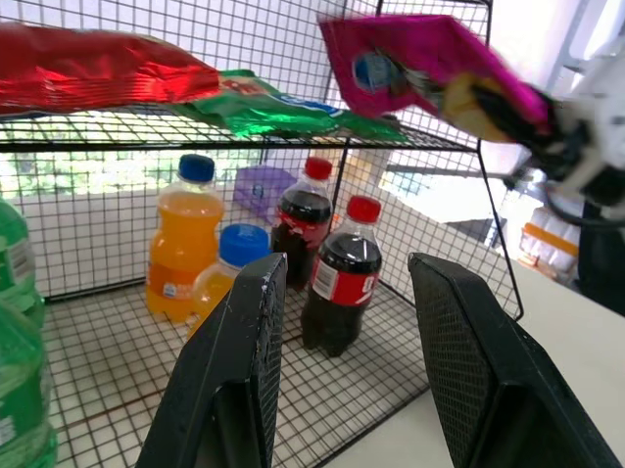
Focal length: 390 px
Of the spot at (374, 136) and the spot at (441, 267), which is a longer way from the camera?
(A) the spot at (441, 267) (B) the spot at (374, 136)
(B)
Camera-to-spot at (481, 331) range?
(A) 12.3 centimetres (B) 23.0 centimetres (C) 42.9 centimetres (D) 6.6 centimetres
(D)
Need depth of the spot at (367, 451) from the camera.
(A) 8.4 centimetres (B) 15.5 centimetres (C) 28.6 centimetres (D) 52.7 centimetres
(C)
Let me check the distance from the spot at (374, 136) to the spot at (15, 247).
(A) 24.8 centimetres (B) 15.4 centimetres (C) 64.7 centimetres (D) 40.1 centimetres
(A)
